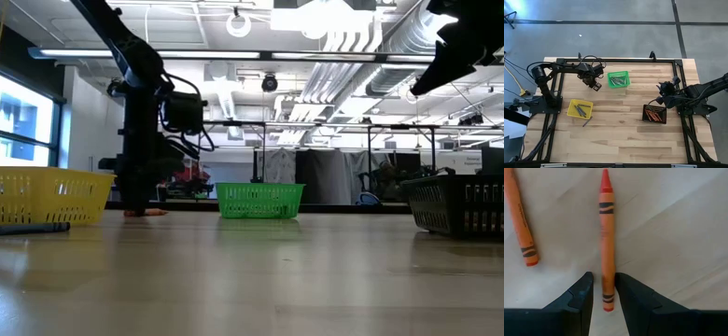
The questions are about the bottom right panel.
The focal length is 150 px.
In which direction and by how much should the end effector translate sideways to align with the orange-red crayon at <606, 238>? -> 0.3cm to the left.
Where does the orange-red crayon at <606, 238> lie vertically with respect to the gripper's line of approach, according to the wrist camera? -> 3.3cm up.
